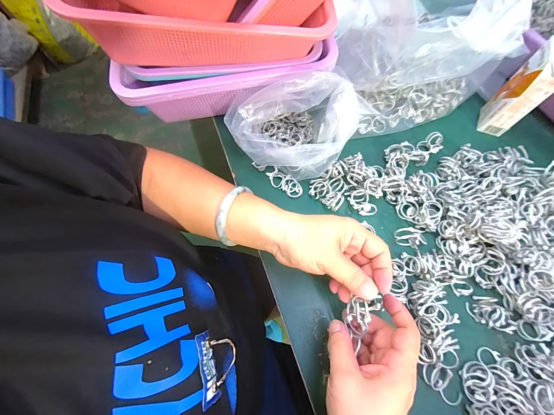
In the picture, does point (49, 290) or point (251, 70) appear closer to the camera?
point (49, 290)

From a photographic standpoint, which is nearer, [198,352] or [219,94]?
[198,352]

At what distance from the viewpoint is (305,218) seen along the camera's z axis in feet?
0.774

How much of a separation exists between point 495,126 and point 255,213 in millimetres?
394

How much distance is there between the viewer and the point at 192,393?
0.179 meters

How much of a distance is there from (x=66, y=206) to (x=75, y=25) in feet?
5.615

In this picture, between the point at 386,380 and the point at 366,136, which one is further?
the point at 366,136

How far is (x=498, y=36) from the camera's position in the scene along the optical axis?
29.0 centimetres

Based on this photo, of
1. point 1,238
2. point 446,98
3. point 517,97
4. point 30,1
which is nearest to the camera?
point 1,238

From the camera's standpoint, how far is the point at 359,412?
180 mm

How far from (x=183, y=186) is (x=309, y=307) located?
20.2cm

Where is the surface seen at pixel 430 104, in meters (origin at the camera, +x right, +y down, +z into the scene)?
(0.240, -0.162, 0.380)

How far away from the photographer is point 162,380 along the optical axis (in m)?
0.170

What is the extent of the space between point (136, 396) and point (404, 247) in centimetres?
30.9

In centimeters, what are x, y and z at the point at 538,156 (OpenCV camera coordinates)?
(40.0, -7.8, 37.1)

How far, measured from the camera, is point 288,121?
38.7 centimetres

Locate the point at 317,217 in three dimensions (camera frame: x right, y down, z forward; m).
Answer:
(0.040, 0.010, 0.238)

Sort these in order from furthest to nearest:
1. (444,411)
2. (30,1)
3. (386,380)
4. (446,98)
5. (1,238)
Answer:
(30,1), (446,98), (444,411), (386,380), (1,238)

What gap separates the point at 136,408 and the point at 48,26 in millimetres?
1765

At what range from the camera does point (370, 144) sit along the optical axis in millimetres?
378

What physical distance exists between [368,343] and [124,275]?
237mm

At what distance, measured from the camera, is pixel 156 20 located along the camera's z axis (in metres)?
0.237

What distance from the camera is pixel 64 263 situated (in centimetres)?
14.8
